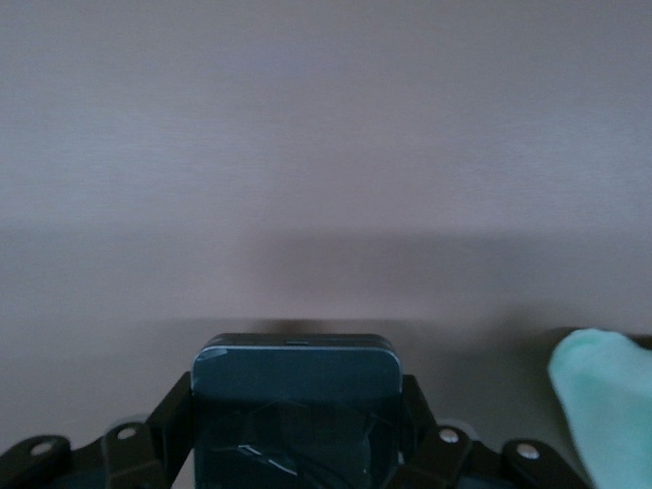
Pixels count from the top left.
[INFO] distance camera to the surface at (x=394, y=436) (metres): 0.138
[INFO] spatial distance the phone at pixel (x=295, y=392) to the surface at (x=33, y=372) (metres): 0.136
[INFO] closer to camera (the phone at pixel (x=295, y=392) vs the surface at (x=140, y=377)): phone at pixel (x=295, y=392)
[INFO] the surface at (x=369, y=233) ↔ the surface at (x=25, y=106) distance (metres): 0.164
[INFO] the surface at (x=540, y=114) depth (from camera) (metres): 0.182
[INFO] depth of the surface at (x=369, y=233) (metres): 0.184
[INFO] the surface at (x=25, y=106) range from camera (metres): 0.173
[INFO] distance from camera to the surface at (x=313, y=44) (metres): 0.175
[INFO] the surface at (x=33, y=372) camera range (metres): 0.183
